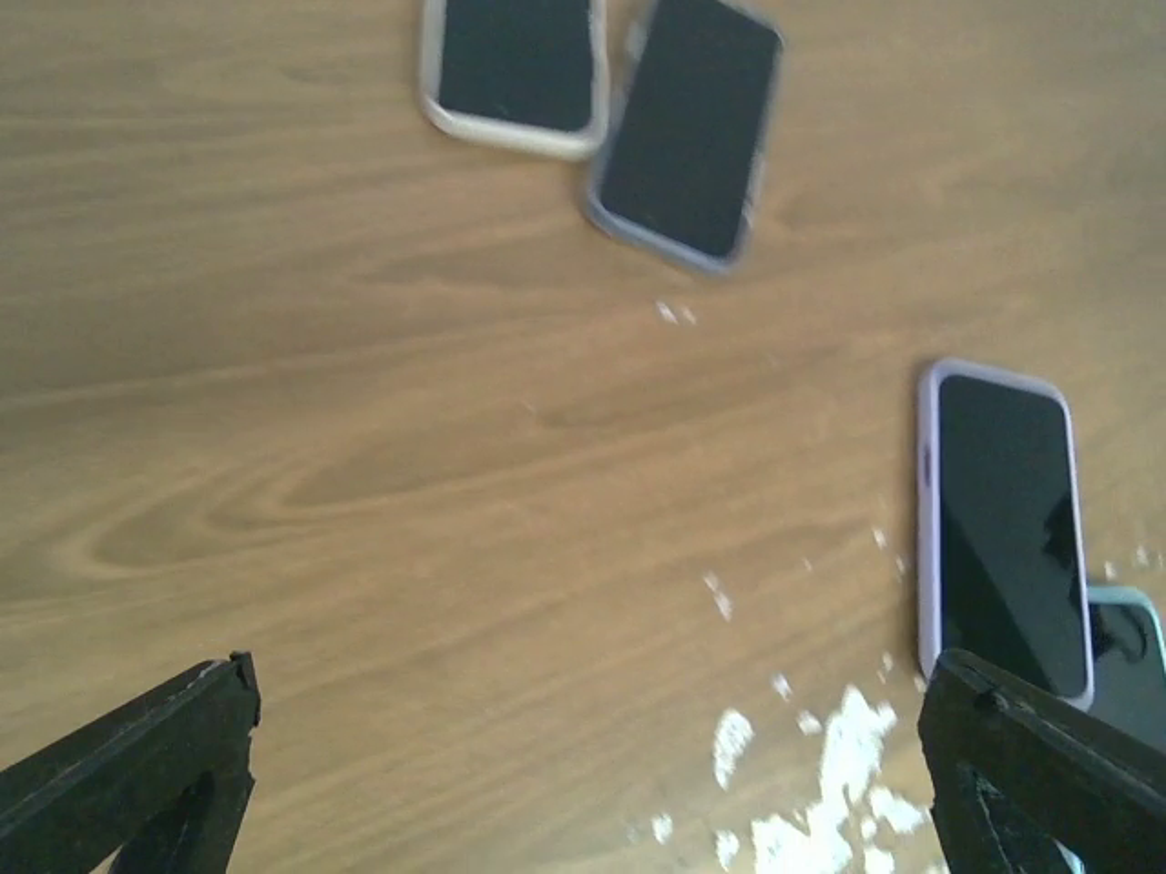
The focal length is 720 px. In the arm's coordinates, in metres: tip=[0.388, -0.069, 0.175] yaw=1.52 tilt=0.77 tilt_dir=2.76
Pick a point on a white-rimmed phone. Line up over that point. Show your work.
White-rimmed phone: pixel (516, 77)
Where the gripper would land: (443, 667)
Offset right in the image: about 0.018 m
Offset up in the image: about 0.235 m
Image right, in the arm's axes = (cos(yaw), sin(yaw)) = (cos(1.52), sin(1.52)) = (0.051, 0.999)
Image up, in the arm's axes = (-sin(yaw), cos(yaw)) = (-0.999, 0.051)
Move = offset right * image right + offset up * image up = 0.018 * (0.051, 0.999) + 0.235 * (-0.999, 0.051) = (-0.234, 0.030) m
Target = tip + move = (0.388, -0.069) + (-0.234, 0.030) = (0.154, -0.039) m
Distance to move = sqrt((-0.234)^2 + 0.030^2) = 0.236 m
Lined up already (within 0.02 m)? 0.236 >= 0.02, so no
